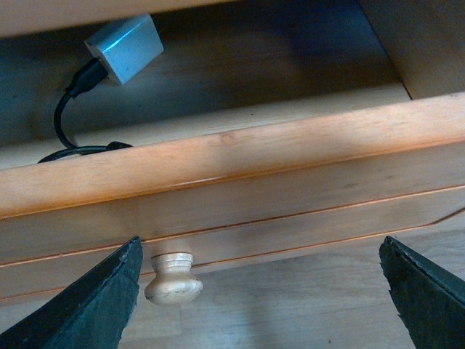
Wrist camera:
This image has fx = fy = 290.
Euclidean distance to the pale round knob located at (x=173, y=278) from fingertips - 3.9 centimetres
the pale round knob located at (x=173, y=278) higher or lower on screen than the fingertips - lower
